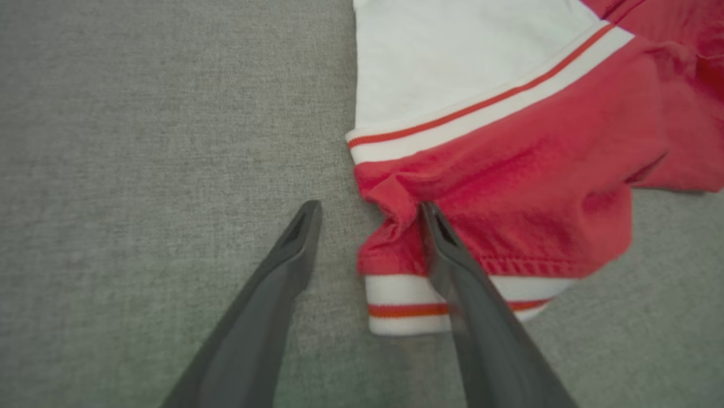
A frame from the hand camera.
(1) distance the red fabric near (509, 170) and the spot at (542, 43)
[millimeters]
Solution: 76 millimeters
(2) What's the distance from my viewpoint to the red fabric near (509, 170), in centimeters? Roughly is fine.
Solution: 11 centimeters
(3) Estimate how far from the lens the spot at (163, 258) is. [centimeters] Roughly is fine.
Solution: 8 centimeters
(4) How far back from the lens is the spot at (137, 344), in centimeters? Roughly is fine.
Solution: 7 centimeters
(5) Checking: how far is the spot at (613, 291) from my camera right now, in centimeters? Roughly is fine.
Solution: 10 centimeters
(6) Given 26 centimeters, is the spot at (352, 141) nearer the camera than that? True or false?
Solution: true
